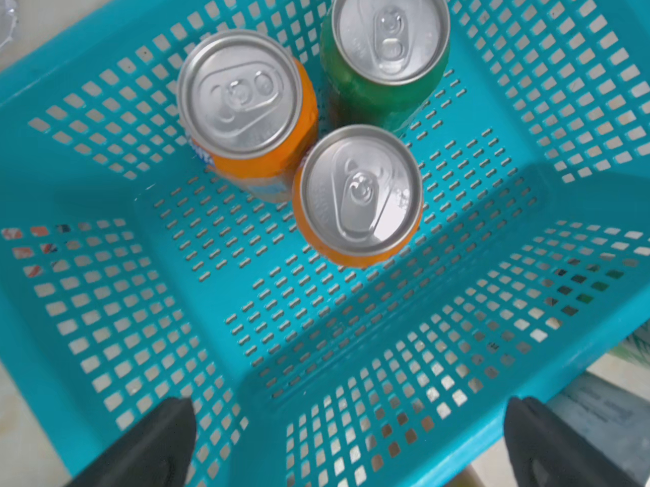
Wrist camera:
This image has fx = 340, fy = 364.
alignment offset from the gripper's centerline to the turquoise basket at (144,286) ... 5 in to the left, then 2 in down.
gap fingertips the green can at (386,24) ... 6 in.
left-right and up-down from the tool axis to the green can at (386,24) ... 1 in to the right, then 4 in up.
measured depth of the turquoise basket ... 9 in.
